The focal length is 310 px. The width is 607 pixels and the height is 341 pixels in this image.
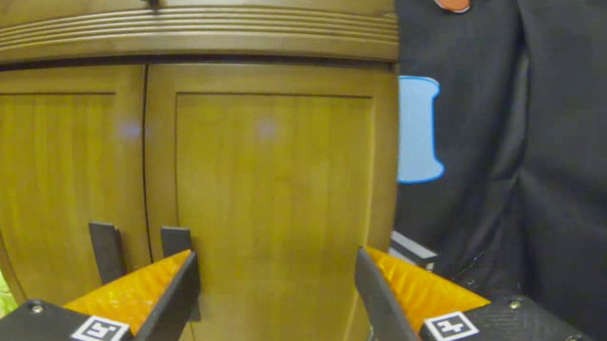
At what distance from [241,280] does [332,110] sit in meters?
0.251

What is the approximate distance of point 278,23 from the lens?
0.286 meters

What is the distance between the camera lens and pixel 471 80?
2.530 ft

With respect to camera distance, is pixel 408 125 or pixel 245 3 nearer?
pixel 245 3

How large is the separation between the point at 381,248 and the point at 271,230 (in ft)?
0.458

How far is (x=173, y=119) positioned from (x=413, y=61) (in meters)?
0.684

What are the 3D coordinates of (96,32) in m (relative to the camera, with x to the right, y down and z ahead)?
(-0.234, -0.170, 0.251)

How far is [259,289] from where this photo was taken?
0.352 m

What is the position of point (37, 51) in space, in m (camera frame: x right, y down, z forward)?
(-0.320, -0.149, 0.233)

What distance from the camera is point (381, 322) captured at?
0.362ft

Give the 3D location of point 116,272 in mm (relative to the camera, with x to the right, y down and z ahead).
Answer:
(-213, 146, 292)

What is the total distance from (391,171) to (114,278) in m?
0.358

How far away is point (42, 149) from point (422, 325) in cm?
40.3

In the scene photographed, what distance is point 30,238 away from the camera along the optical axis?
280mm

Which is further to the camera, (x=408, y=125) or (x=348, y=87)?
(x=408, y=125)

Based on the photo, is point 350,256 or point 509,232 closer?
point 350,256

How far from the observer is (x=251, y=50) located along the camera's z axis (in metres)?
0.285

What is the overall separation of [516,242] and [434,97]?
0.623 metres

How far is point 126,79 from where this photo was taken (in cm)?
27.3

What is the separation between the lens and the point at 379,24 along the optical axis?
0.306m

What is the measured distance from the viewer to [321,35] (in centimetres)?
29.5
